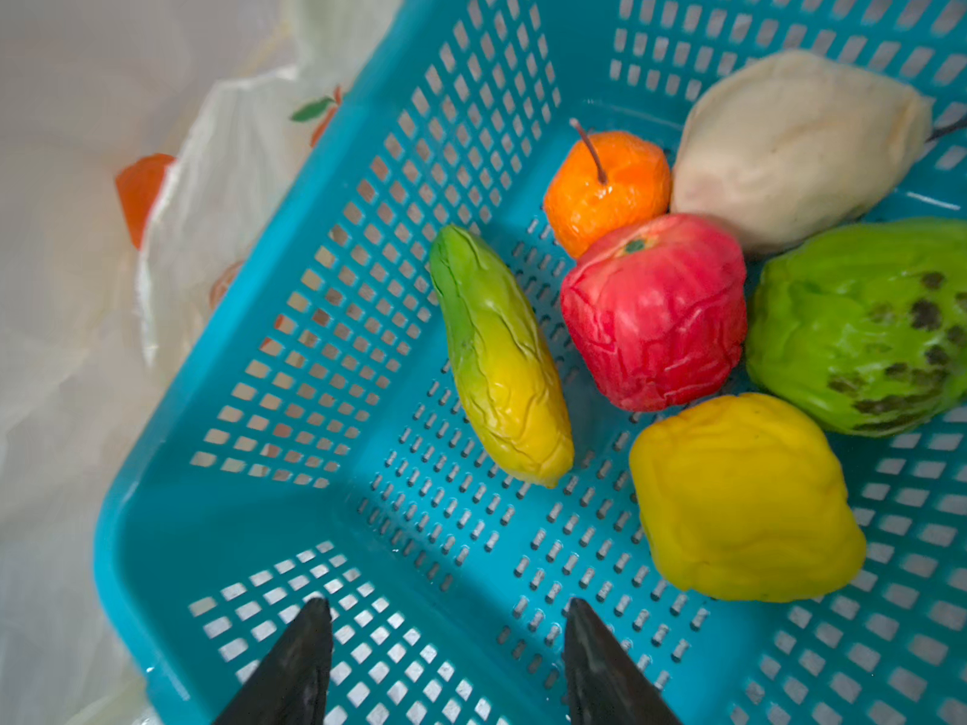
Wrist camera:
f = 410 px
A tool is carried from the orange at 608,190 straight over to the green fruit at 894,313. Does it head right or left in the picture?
right
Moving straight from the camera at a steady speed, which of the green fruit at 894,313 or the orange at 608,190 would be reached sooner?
the green fruit
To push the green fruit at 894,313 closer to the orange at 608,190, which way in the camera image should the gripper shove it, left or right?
left
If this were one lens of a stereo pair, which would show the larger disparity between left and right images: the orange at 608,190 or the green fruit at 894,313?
the green fruit
